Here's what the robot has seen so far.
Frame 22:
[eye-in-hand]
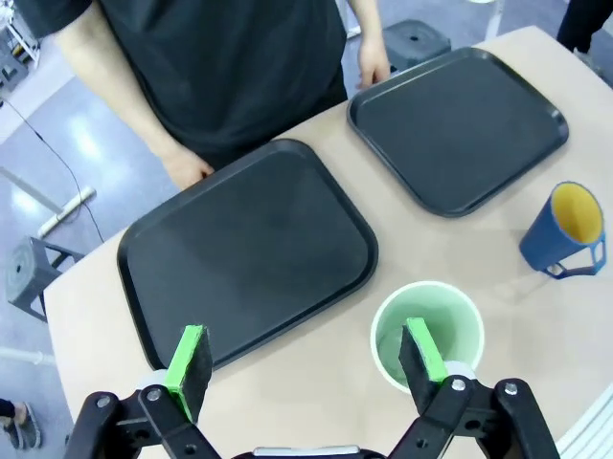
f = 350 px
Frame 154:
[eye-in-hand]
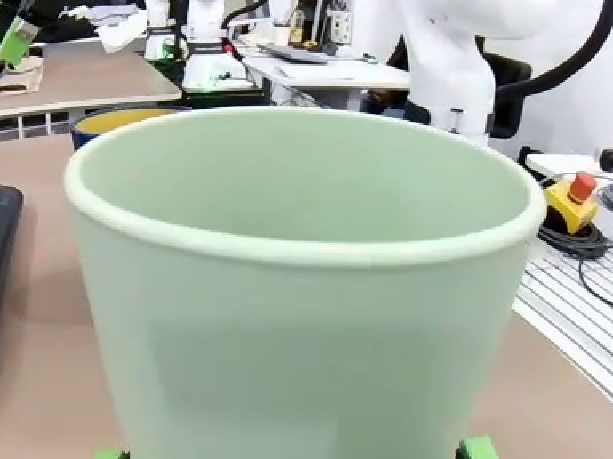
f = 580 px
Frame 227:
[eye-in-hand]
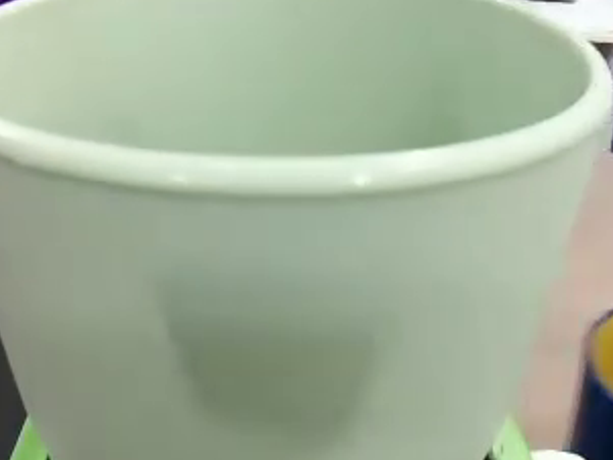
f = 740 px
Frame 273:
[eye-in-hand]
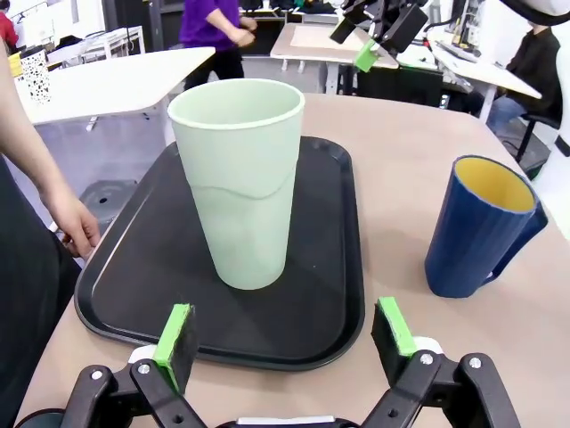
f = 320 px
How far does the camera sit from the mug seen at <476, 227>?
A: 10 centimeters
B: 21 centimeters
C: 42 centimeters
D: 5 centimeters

B: 21 centimeters

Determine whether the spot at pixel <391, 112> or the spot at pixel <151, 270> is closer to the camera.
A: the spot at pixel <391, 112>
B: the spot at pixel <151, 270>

B: the spot at pixel <151, 270>

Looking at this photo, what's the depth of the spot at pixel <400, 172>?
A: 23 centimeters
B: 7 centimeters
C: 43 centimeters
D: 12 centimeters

C: 43 centimeters

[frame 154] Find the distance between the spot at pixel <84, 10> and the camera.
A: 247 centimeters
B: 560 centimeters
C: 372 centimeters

C: 372 centimeters

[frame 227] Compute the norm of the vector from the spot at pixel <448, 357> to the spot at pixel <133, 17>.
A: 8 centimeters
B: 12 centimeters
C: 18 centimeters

A: 8 centimeters

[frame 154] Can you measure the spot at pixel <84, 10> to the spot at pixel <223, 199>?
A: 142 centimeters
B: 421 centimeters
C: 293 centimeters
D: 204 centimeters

B: 421 centimeters

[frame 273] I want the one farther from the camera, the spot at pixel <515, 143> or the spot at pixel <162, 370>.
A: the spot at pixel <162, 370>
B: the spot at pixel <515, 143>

B: the spot at pixel <515, 143>

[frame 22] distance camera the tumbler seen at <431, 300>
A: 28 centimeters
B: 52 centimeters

A: 28 centimeters

